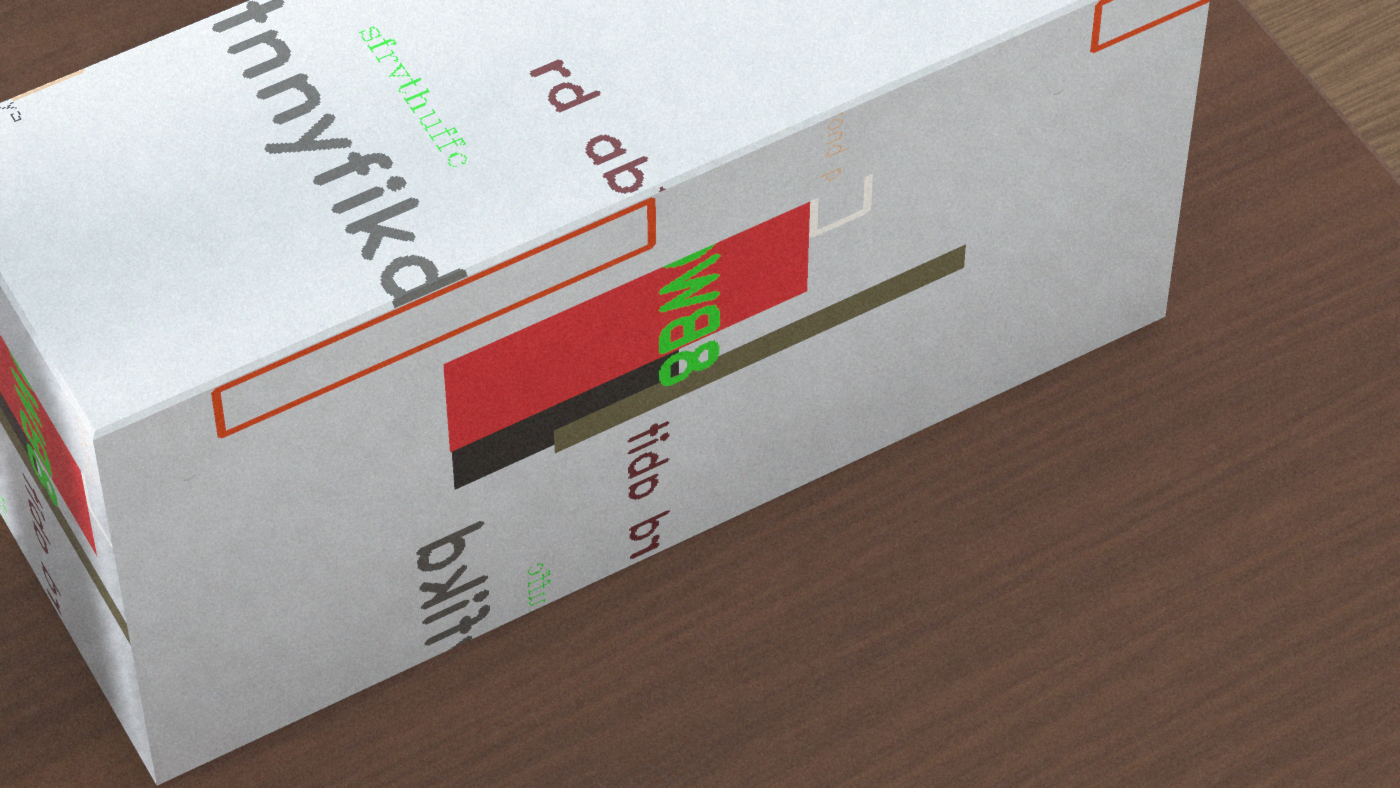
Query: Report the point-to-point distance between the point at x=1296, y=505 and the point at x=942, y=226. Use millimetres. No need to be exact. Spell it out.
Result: Seventy-nine millimetres.
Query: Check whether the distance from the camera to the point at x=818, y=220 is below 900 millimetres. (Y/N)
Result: Y.
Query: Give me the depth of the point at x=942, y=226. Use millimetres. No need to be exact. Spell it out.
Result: Six hundred sixty-six millimetres.
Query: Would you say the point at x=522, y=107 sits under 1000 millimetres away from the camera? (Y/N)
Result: Y.
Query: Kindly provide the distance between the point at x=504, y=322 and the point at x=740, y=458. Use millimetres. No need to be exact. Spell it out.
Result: Seventy-one millimetres.
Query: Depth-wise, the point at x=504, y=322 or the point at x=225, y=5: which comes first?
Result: The point at x=504, y=322.
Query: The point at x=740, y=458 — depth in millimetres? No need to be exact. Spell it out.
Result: Six hundred eighty-five millimetres.
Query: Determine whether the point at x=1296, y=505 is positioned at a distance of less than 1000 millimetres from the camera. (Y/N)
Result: Y.
